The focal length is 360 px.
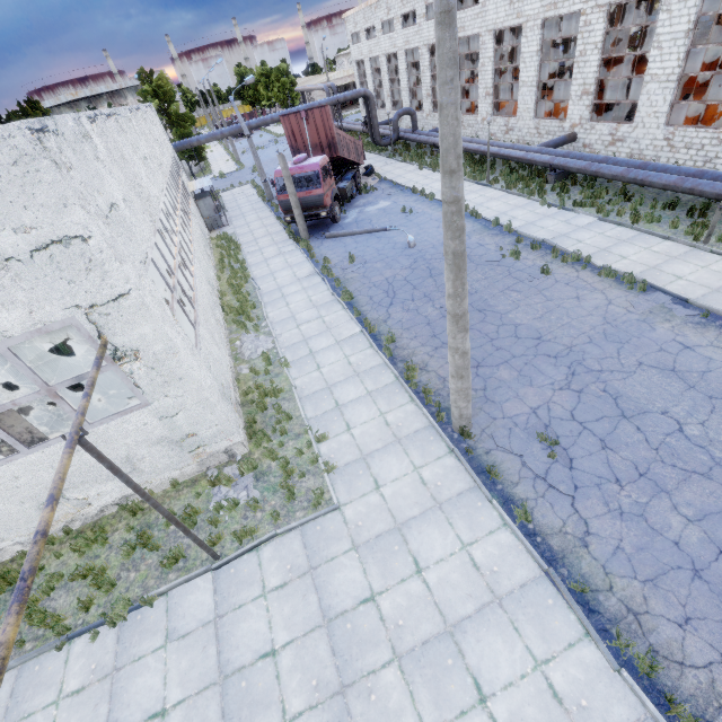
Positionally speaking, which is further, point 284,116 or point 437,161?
point 437,161

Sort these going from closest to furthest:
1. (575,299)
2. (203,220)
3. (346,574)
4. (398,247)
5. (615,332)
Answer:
1. (346,574)
2. (615,332)
3. (575,299)
4. (398,247)
5. (203,220)

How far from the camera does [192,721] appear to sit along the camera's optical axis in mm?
6043

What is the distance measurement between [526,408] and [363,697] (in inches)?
272

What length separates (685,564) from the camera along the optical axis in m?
6.25

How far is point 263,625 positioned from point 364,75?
5865 centimetres

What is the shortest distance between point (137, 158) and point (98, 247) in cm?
795

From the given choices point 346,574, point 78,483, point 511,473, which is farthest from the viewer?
point 78,483

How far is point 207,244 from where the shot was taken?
21.8 metres

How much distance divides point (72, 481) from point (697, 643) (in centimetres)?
1248

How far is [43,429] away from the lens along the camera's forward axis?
7.84m

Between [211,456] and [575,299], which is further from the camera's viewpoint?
[575,299]

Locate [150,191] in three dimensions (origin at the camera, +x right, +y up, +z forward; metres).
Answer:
(-6.92, 5.58, 11.88)

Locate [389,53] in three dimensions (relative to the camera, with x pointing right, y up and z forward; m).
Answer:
(3.03, 32.33, 37.97)

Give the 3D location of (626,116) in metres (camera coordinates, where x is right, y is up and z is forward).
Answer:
(17.77, 16.33, 24.14)

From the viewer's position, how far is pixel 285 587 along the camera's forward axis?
7312mm

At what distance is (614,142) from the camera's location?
20.6 metres

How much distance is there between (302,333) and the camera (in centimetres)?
1412

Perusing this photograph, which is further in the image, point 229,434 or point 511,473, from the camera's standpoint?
point 229,434

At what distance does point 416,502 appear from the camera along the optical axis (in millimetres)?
8070

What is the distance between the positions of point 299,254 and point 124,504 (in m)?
14.7

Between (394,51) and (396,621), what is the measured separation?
47.3m

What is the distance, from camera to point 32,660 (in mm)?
7262
